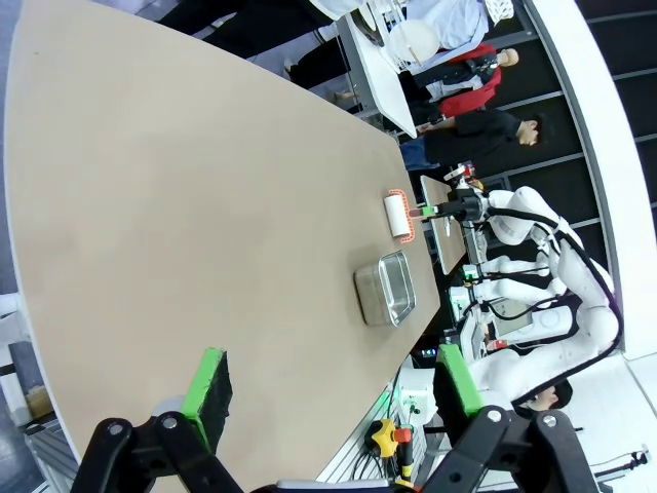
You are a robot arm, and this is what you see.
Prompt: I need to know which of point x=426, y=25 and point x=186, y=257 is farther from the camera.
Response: point x=426, y=25

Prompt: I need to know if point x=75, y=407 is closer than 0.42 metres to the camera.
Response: yes

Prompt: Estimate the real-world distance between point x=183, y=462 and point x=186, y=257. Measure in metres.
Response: about 0.277 metres

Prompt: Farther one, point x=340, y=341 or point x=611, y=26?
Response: point x=611, y=26

